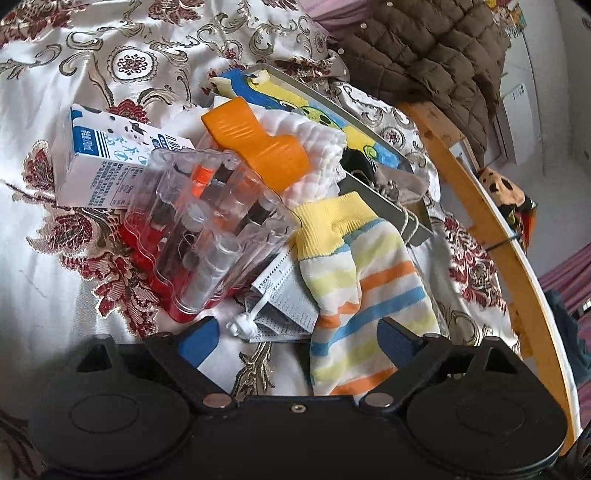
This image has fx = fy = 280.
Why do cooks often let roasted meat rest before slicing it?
Resting helps the meat keep more of its juices when it is cut.
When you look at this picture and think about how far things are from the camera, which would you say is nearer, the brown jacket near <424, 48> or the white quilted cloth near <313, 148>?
The white quilted cloth.
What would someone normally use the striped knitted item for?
It looks like a sock, which is worn to keep a foot warm.
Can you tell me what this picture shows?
A black gripper is in front of a bed with a patterned cover, where a striped sock, a clear plastic organizer, a carton, a face mask and other small items are piled together.
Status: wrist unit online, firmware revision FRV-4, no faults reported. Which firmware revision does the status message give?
Revision FRV-4.
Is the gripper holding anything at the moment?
No, it doesn't appear to be holding anything.
